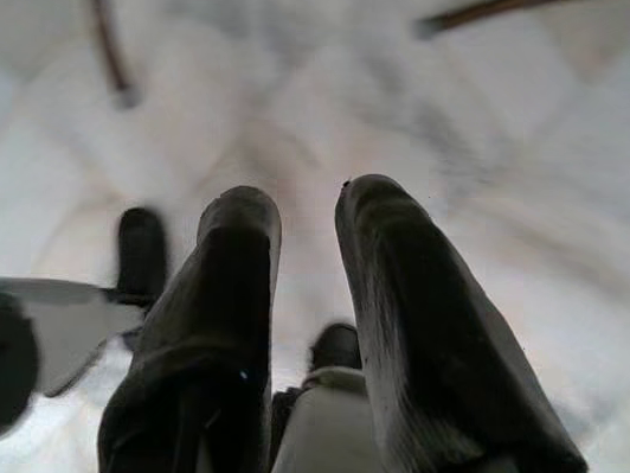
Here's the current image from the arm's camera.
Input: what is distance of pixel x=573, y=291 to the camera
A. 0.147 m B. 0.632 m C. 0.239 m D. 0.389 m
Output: B.
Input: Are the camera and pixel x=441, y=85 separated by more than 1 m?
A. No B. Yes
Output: A.
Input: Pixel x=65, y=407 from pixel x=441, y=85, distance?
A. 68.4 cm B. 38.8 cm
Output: A.
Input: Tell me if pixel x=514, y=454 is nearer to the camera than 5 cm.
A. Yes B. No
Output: B.
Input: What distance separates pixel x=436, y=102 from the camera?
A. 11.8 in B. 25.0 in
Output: B.
